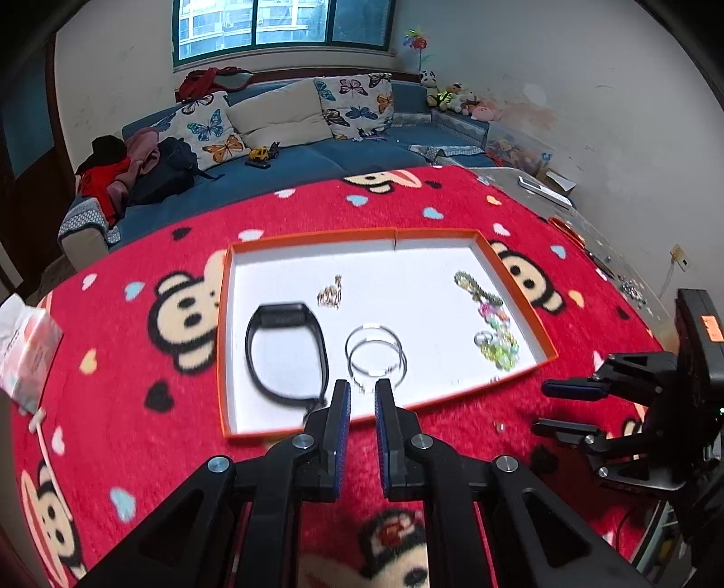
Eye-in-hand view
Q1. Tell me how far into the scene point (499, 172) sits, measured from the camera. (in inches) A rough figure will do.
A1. Roughly 23 inches.

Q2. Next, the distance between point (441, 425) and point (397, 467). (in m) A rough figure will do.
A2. Looks like 0.15 metres.

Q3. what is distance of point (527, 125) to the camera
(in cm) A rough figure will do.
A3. 139 centimetres from the camera.

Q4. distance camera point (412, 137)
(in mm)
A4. Point (412, 137) sits about 1575 millimetres away.

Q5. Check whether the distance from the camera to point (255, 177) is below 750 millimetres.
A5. nope

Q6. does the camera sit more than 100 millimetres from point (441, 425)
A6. yep

